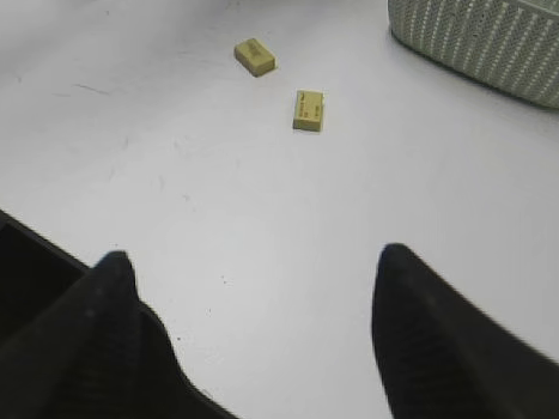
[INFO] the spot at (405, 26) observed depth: 0.493 metres
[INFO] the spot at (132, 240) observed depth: 0.389 metres
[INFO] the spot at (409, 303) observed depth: 0.100 metres
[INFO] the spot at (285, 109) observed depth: 0.462 metres
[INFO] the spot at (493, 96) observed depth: 0.484 metres
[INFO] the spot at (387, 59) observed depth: 0.502 metres
